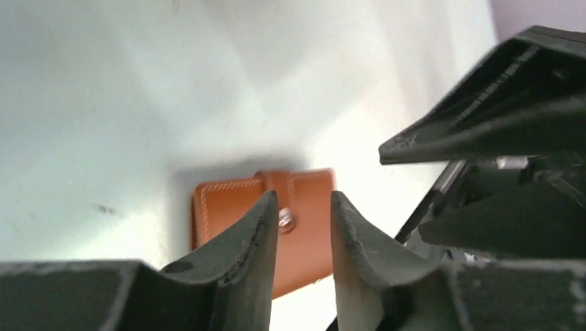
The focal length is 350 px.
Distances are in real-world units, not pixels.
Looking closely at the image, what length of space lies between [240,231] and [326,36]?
8.67 inches

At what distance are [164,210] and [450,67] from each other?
39.0 cm

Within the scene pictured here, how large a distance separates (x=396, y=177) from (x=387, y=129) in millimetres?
48

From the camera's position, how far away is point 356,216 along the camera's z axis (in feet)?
0.36

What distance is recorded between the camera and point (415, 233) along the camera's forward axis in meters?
0.36

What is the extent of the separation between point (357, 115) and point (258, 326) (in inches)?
9.34

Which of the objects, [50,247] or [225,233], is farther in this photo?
[50,247]

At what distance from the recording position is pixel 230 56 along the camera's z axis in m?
0.22

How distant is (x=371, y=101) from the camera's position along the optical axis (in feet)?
1.04

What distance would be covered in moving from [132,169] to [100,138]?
2.1cm

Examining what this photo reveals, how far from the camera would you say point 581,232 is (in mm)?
145

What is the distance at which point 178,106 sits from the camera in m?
0.20

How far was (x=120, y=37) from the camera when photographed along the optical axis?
17.6 cm

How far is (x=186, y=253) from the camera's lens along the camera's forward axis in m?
0.20

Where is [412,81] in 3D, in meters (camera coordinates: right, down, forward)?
(0.127, -0.090, 0.368)

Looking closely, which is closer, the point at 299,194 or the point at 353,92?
the point at 299,194

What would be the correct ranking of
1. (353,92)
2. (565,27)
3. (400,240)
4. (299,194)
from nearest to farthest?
1. (299,194)
2. (353,92)
3. (400,240)
4. (565,27)

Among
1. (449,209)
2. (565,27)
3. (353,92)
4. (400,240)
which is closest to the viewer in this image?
(353,92)

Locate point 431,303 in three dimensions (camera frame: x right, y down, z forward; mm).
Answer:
(15, 15, 38)

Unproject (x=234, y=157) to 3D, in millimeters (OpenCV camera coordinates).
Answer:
(-36, -5, 221)

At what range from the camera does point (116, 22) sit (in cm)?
17.5

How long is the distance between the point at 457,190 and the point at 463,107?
0.30 meters

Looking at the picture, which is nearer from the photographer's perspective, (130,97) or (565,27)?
(130,97)
